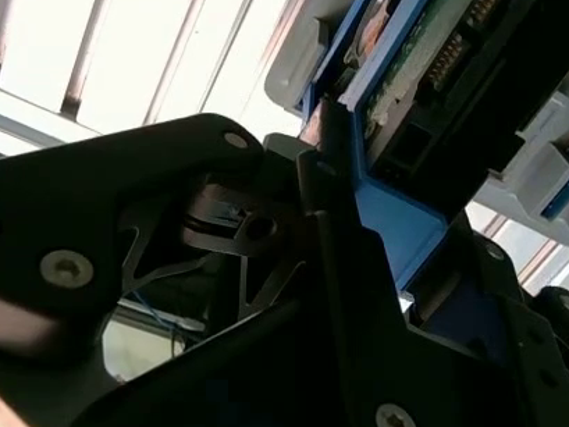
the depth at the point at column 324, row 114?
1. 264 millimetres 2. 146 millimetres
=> 2
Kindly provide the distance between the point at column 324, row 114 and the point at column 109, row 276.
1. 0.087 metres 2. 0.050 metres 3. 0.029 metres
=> 1
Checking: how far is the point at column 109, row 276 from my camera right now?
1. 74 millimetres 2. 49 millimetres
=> 1
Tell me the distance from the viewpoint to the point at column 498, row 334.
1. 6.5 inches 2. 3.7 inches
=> 2
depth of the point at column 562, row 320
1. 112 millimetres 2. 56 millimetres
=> 1
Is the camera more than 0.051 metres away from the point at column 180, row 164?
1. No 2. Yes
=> 2
